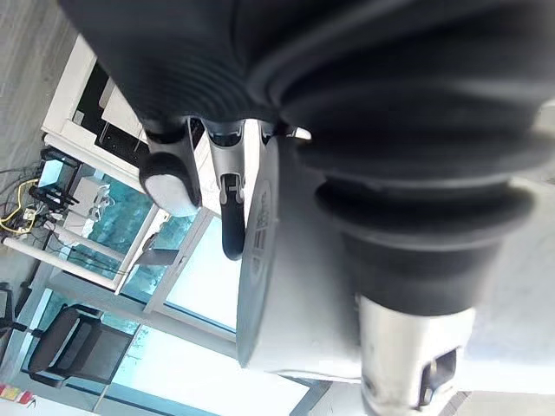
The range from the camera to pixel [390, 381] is 6.7 centimeters.
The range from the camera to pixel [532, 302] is 8.6 centimeters.
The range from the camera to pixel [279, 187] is 8.0 centimeters.
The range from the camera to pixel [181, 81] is 6.6 centimeters.
